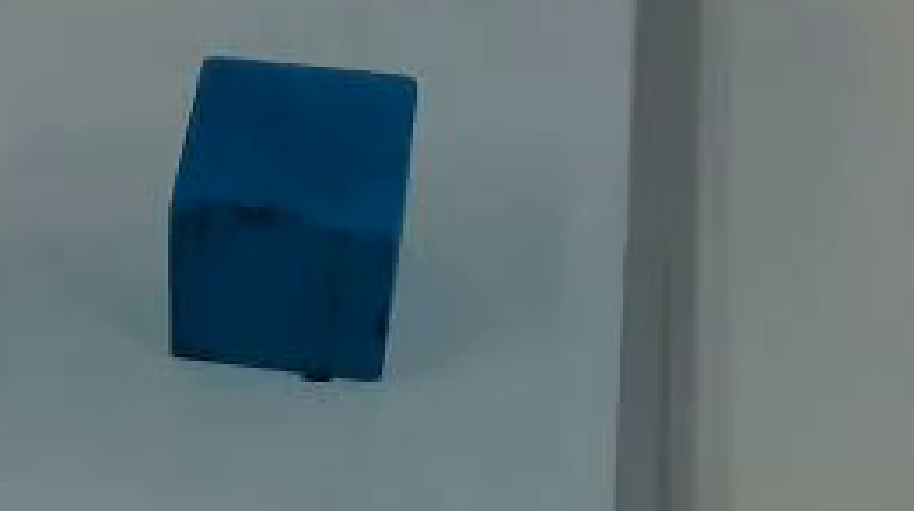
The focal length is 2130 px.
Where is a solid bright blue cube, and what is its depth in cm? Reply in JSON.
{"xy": [295, 152], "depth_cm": 46.5}
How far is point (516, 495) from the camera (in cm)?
46.7
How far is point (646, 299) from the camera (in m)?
0.506
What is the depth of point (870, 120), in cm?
54.9
